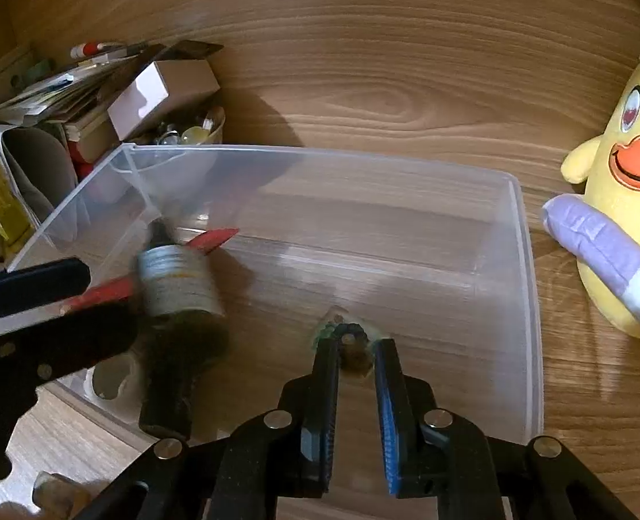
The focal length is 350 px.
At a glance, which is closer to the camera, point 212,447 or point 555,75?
point 212,447

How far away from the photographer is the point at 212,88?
0.279m

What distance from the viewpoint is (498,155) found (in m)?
0.251

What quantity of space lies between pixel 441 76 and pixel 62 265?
0.265 m

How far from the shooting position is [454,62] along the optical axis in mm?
213

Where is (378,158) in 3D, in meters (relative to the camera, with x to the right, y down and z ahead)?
(0.029, -0.052, 0.174)

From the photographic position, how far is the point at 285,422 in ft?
0.258

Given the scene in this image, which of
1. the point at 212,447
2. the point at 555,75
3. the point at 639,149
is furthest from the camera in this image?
the point at 555,75

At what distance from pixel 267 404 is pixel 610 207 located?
20.4 centimetres

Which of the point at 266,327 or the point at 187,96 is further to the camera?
the point at 187,96

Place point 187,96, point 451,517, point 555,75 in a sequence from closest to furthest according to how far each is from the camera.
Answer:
point 451,517 → point 555,75 → point 187,96

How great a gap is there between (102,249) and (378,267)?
0.190 metres

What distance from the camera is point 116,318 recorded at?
0.345 feet

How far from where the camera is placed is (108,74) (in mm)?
229

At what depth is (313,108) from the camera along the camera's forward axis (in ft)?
0.922

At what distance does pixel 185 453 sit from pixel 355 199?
160 millimetres

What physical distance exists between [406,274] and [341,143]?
140 mm

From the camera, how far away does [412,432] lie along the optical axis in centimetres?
7.3

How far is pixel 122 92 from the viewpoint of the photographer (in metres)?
0.236

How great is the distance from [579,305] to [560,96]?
152 millimetres

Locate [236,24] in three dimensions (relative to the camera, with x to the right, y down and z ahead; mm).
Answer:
(-73, -193, 242)

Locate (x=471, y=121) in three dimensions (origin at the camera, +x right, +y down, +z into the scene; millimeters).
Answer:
(115, -108, 241)

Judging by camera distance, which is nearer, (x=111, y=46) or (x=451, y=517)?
(x=451, y=517)
